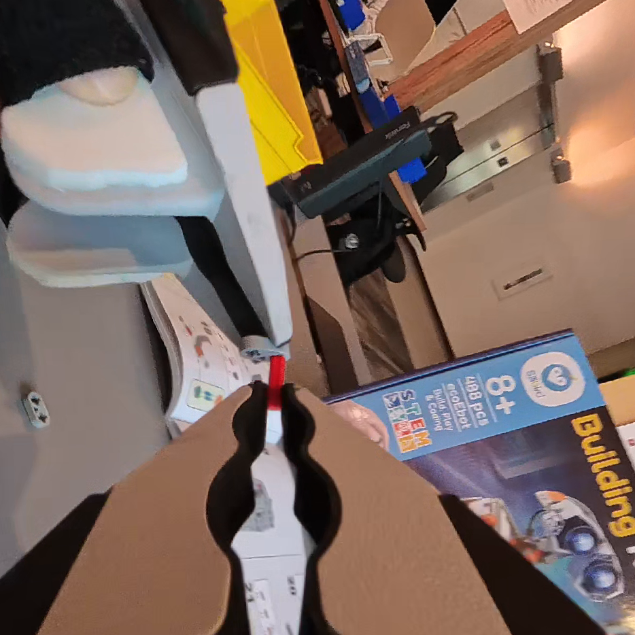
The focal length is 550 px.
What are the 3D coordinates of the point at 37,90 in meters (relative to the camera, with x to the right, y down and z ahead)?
(-0.063, -0.048, 0.132)

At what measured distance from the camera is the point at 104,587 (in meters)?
0.070

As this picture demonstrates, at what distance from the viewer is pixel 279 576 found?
32.6 cm

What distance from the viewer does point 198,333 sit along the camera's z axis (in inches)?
13.69

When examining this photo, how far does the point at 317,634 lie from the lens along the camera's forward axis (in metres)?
0.065

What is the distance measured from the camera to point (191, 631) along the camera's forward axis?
0.063 meters

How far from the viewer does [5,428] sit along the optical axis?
20.9cm

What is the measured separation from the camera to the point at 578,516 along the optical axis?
0.376m

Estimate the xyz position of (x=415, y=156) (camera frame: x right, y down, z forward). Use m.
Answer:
(0.119, -0.190, 0.760)

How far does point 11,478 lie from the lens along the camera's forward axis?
200 millimetres

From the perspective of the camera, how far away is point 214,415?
0.374 feet
